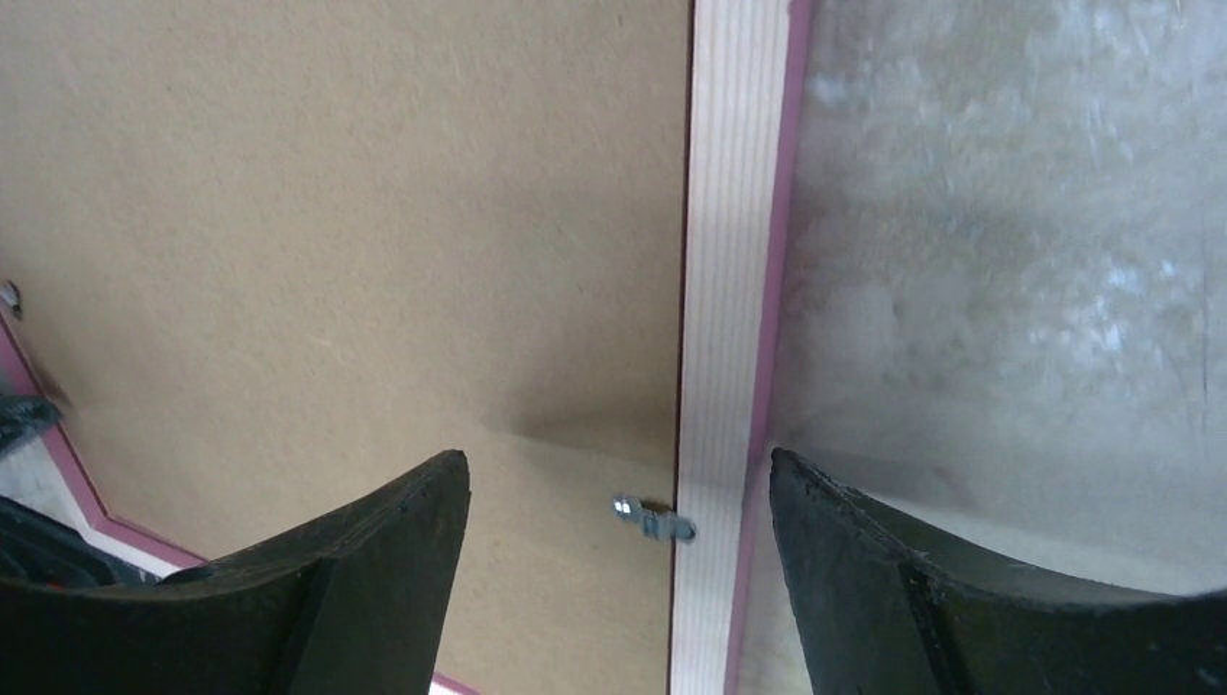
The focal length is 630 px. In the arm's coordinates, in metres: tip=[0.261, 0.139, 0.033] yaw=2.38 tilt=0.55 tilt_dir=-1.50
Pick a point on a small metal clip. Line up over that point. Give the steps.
Small metal clip: pixel (666, 527)
Spot straight below the gripper: (638, 439)
Error right in the image ~ 0.009 m
Error up in the image ~ -0.024 m
Image right, in the arm's axes = (cos(yaw), sin(yaw)) = (cos(2.38), sin(2.38)) = (-0.724, 0.690)
Image up, in the arm's axes = (-sin(yaw), cos(yaw)) = (-0.690, -0.724)
Move = error right * image right + error up * image up = 0.009 * (-0.724, 0.690) + (-0.024) * (-0.690, -0.724) = (0.010, 0.024) m
New position = tip + move = (0.261, 0.139) + (0.010, 0.024) = (0.271, 0.163) m
Distance to move = sqrt(0.010**2 + 0.024**2) = 0.026 m
Lined up to begin with (within 0.02 m)? 0.026 >= 0.02, so no
